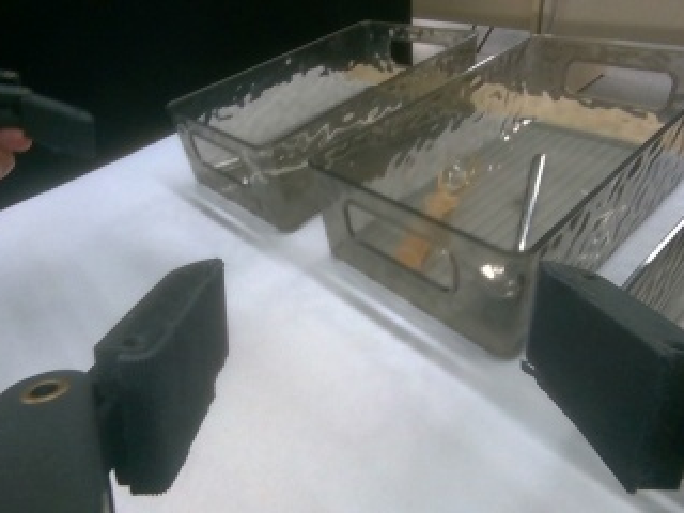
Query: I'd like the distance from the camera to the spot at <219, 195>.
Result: 42.6 cm
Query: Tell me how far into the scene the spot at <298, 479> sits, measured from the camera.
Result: 21.8 cm
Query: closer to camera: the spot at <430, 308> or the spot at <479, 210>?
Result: the spot at <430, 308>
